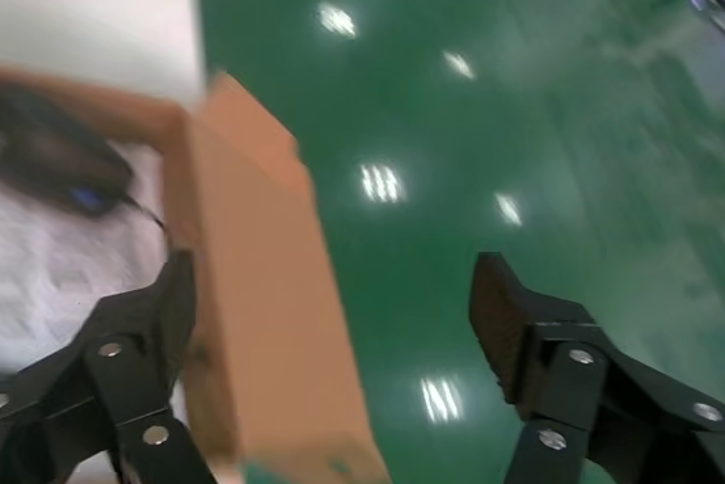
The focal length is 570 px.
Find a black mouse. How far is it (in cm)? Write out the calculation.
Location: (43, 152)
Opposite edges: (21, 191), (73, 117)
Size in pixels = √((73 − 21)² + (191 − 117)²) = 90 px
Actual size ≈ 5.4 cm
Distance from the camera = focal length × actual size / size in pixels = 570 × 5.4 / 90 = 34.2 cm
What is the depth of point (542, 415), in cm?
9.3
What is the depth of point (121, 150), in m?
0.38
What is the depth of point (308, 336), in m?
0.39
